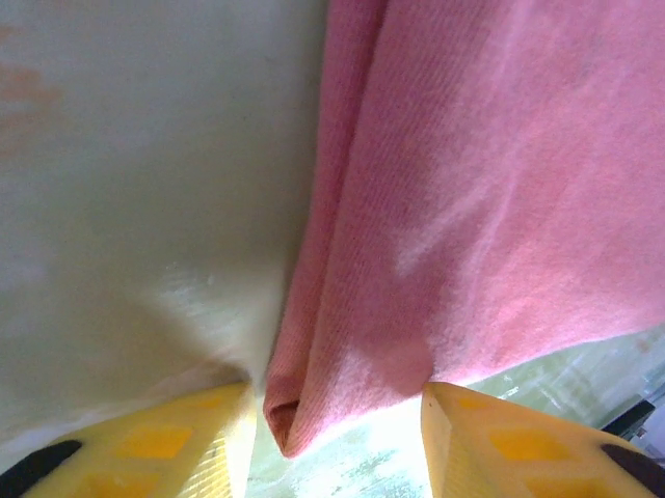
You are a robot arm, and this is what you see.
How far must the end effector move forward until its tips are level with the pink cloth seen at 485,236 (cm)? 1.1 cm
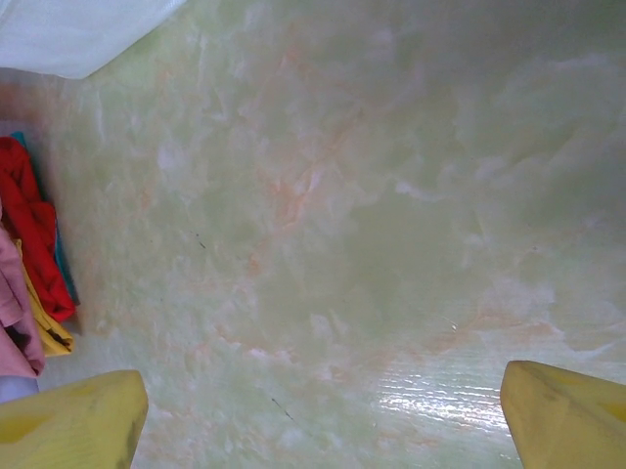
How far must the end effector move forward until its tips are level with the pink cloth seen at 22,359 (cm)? 21.9 cm
